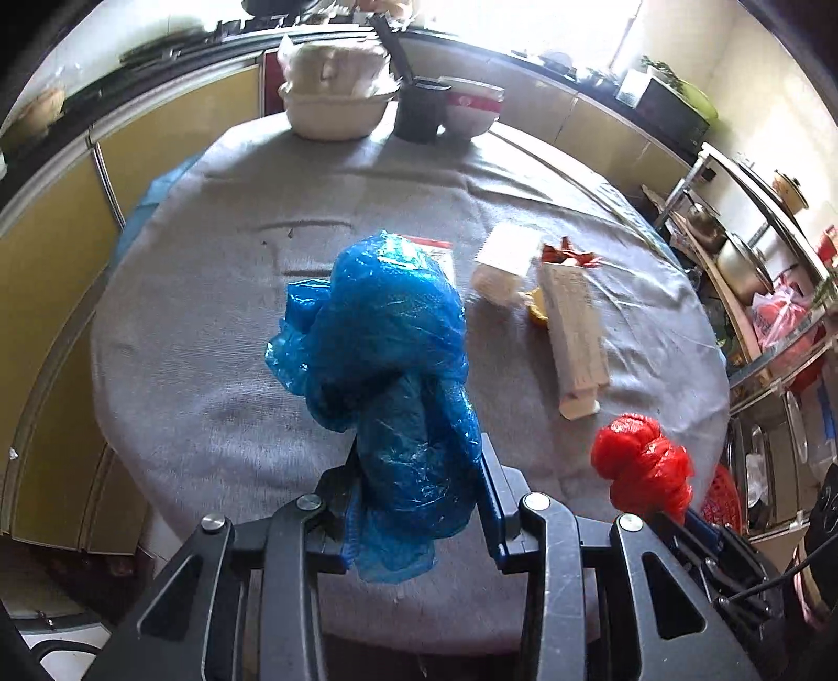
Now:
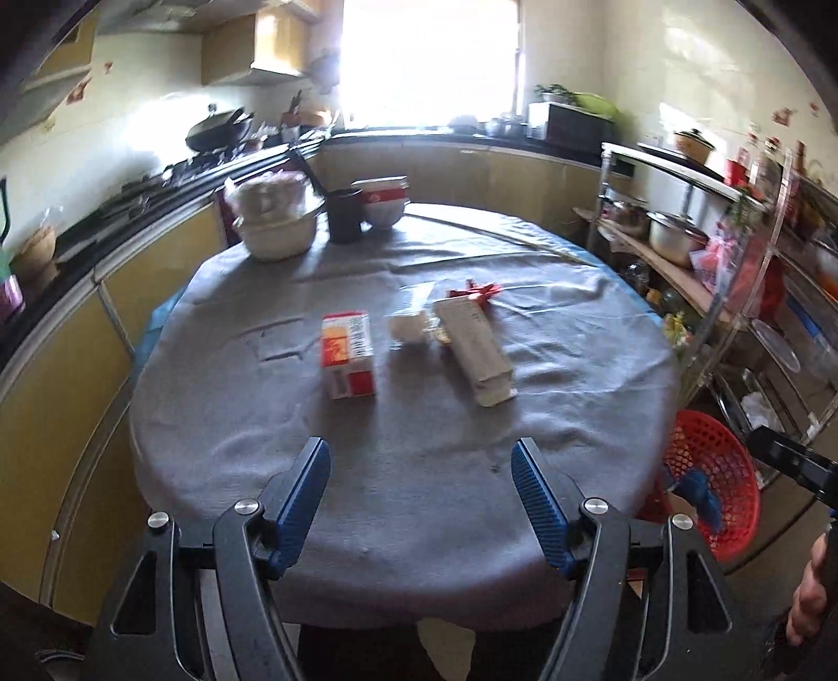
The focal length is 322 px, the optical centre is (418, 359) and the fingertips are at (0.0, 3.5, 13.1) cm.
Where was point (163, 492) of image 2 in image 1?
[125, 455]
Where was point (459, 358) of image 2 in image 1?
[558, 351]
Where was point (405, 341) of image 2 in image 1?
[486, 297]
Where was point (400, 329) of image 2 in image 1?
[488, 283]
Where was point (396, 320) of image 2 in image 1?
[486, 271]
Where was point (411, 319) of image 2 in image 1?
[505, 275]
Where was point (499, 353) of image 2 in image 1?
[602, 358]
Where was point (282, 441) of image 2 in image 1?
[296, 414]
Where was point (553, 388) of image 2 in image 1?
[632, 412]
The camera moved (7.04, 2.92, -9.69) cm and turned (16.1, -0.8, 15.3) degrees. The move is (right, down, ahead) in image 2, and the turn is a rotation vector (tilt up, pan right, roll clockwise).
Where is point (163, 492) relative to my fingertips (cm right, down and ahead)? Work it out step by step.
Match in image 1: (125, 455)
Lens distortion: too large to triangulate
Depth by eye ≈ 21.2 cm
Right of the camera ≈ -24.0 cm
Down from the camera ≈ 12.5 cm
Offset = (right, down, depth) - fingertips = (-24.0, 12.5, 21.2) - (0.0, 3.5, 13.1) = (-24.0, 9.0, 8.1) cm
Between the fingers? no
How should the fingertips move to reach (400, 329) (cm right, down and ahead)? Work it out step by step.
Match in image 1: (488, 283)
Lens distortion: small
Corrected for the turn = (488, 283) rotated by (-16.1, 0.8, -15.3) degrees = (480, 358)
Parallax in x = 480 - 400 = 80 px
Pixels from centre = 480 - 418 = 62 px
Depth = (focal length * move right - pixels from centre * move ahead) / parallax = (322 * 7.04 - 62 * (-9.69)) / 80 = (2266.88 - (-600.78)) / 80 = 2867.66 / 80 = 35.8 cm
Right of the camera = (x - centre x) * depth / focal length = (400 - 418) * 35.8 / 322 = -2.0 cm
Down from the camera = (y - centre y) * depth / focal length = (329 - 359) * 35.8 / 322 = -3.3 cm
Offset = (right, down, depth) - fingertips = (-2.0, -3.3, 35.8) - (0.0, 3.5, 13.1) = (-2.0, -6.8, 22.7) cm
Between the fingers? no
